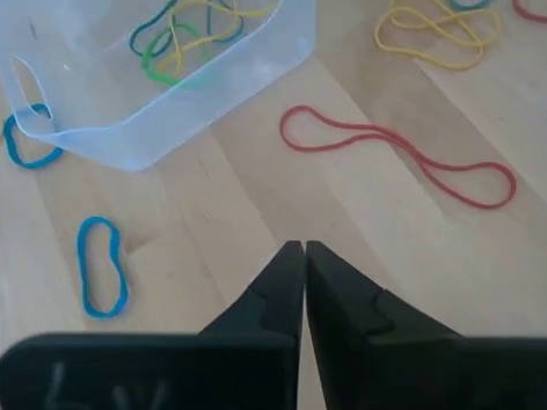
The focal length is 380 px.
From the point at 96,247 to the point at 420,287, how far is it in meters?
0.216

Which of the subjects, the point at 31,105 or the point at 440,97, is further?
the point at 31,105

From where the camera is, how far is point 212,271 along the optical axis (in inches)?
9.51

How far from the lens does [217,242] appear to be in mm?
246

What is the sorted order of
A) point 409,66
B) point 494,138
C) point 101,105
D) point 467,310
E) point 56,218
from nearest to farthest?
point 467,310
point 494,138
point 409,66
point 56,218
point 101,105

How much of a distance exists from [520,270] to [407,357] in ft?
0.640

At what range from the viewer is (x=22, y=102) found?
22.0 centimetres

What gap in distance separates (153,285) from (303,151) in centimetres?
13.3

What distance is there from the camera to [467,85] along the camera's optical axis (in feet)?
0.784

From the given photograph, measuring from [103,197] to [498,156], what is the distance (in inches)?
10.45

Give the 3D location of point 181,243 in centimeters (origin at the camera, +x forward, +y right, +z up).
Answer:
(25.2, -6.2, -2.6)

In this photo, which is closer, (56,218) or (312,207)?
(312,207)

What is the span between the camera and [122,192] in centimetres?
27.4

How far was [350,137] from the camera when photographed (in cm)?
24.7

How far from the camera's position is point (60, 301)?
260 mm

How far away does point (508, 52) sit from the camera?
23.9 centimetres

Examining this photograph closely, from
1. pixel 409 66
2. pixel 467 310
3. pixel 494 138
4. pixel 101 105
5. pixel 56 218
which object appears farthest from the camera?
pixel 101 105

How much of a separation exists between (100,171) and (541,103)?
0.300 metres

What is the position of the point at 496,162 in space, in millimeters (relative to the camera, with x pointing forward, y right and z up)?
(222, 131, 25)

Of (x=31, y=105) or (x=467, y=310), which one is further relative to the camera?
(x=31, y=105)

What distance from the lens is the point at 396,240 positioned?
22.2 cm

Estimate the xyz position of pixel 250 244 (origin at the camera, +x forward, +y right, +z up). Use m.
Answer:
(0.241, -0.015, -0.025)
